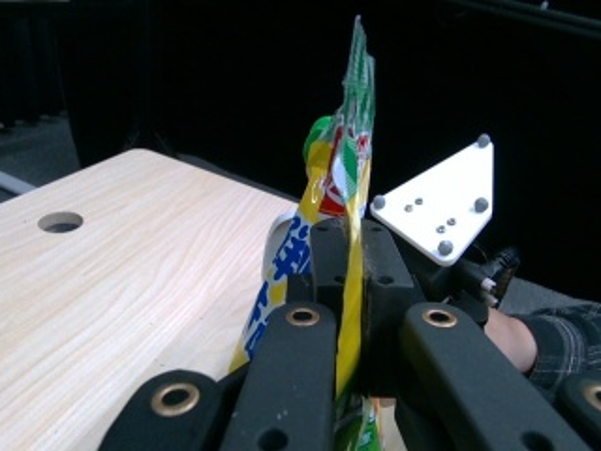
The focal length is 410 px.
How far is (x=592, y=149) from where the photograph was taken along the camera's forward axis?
1077mm

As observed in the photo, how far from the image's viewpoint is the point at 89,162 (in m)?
1.612

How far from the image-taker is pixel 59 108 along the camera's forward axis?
92.16 inches

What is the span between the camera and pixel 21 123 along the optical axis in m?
2.185

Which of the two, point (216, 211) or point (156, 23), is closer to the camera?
point (216, 211)

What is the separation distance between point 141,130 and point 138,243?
3.915 feet

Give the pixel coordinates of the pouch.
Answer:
[348, 141]

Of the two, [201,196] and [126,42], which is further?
[126,42]

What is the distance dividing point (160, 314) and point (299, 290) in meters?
0.367

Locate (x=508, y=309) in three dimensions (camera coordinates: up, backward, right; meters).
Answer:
(-0.319, -1.532, 0.793)

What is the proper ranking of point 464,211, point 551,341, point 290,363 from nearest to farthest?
point 290,363 < point 464,211 < point 551,341

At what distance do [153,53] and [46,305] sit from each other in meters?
1.262

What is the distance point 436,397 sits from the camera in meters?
0.060

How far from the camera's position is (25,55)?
2.062m

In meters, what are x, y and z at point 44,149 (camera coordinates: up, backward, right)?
(0.373, -2.012, -1.253)

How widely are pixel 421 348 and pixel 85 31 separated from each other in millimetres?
1666

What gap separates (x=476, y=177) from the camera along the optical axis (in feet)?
0.685

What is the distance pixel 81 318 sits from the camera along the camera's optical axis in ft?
1.315
